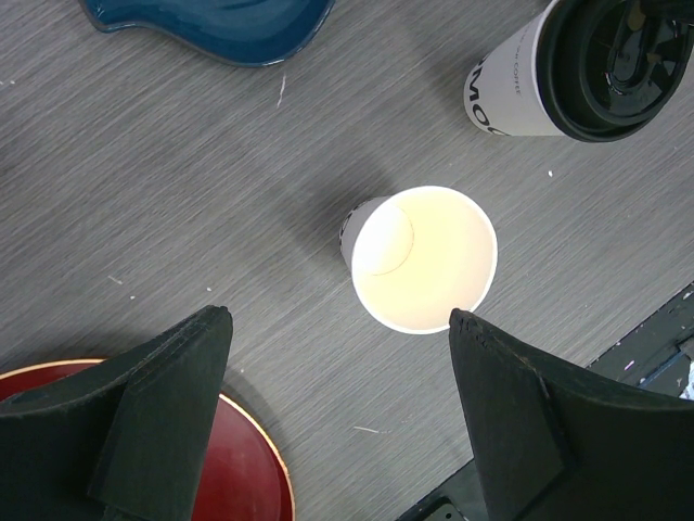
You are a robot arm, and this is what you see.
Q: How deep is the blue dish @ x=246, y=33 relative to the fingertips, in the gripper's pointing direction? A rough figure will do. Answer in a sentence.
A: The forward offset of the blue dish from the gripper's fingertips along the approach axis is 9 inches.
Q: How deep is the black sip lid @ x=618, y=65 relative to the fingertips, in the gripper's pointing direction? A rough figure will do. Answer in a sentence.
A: The forward offset of the black sip lid @ x=618, y=65 from the gripper's fingertips along the approach axis is 5 inches.
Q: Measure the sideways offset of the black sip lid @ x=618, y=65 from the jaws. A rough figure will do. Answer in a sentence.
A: To be in line with the black sip lid @ x=618, y=65, the fingertips should slide 6 inches to the right.
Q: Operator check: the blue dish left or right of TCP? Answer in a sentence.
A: Compared with the jaws, the blue dish is off to the left.
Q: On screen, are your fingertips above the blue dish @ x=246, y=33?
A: No.
